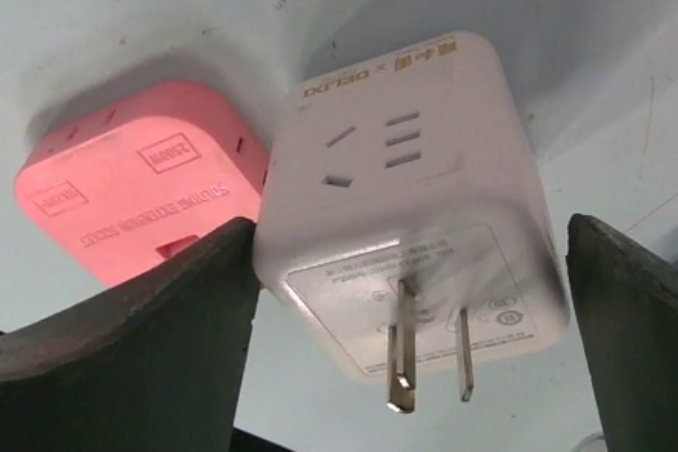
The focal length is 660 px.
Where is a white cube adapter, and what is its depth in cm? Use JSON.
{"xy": [406, 259], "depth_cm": 12.7}
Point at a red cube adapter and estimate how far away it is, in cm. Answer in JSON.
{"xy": [143, 174], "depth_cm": 17.4}
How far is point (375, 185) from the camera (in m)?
0.131
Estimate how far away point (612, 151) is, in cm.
18.8
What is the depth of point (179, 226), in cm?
18.6
